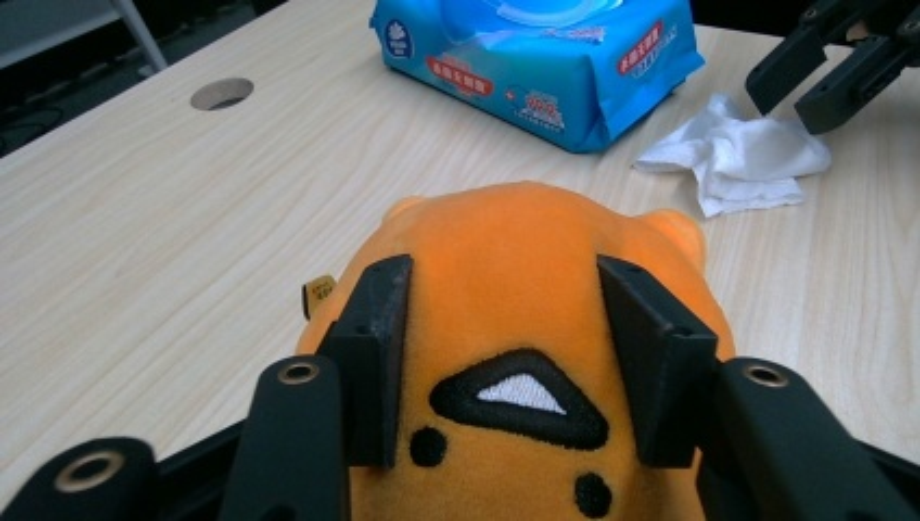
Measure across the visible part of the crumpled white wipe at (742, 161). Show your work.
Physical size ~ 7.4 cm
Opposite edges: (687, 122), (798, 201)
Size in pixels = sqrt((798 - 687)**2 + (201 - 122)**2) = 136 px
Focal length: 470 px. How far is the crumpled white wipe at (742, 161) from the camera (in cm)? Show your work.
Distance from the camera = focal length * physical size / size in pixels = 470 * 7.4 / 136 = 25.6 cm
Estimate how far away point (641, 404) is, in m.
0.079
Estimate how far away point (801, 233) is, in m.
0.237
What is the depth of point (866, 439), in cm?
17.2
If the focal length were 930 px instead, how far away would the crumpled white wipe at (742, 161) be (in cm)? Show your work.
Distance from the camera = focal length * physical size / size in pixels = 930 * 7.4 / 136 = 50.6 cm
